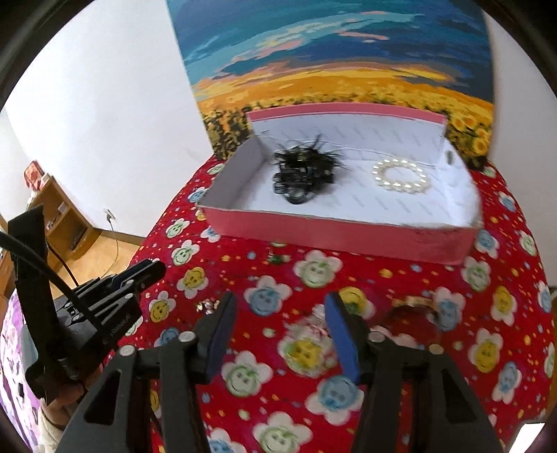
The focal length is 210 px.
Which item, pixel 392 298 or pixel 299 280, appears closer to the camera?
pixel 392 298

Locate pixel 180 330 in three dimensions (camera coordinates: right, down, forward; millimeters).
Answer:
(-98, 88, 183)

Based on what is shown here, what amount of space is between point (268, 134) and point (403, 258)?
250 millimetres

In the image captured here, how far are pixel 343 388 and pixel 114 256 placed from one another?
1.651 meters

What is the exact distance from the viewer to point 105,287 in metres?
0.155

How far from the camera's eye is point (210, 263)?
22.5 centimetres

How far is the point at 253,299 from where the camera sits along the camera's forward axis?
18.7 centimetres

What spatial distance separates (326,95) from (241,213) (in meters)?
0.213

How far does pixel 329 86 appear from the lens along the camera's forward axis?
0.233m

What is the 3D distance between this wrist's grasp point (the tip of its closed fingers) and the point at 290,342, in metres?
0.050

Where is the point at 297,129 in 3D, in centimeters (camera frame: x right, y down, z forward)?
(2.6, -15.8, 27.0)

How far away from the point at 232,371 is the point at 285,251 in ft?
0.405

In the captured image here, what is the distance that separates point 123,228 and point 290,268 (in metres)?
1.357

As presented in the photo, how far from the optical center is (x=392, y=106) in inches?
7.44

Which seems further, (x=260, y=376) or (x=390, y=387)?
(x=260, y=376)

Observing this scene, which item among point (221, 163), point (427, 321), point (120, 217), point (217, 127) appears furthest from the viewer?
point (120, 217)

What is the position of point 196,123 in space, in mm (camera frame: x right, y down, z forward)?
(-183, -262, 398)

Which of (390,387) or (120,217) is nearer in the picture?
(390,387)

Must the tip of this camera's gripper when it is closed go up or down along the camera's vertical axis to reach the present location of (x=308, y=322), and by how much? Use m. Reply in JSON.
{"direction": "down", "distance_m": 0.028}

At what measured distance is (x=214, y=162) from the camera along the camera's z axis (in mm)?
395

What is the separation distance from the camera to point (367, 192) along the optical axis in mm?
230

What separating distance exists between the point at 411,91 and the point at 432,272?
0.234m

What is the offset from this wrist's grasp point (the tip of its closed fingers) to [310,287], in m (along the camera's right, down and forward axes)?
(0.026, 0.003, 0.051)

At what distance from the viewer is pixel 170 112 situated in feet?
1.274

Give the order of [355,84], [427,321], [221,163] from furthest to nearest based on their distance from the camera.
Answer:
[221,163] > [355,84] > [427,321]

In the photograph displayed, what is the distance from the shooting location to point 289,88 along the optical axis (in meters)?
0.252

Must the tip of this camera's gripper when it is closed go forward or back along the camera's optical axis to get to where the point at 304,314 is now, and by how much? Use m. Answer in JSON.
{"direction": "forward", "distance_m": 0.037}
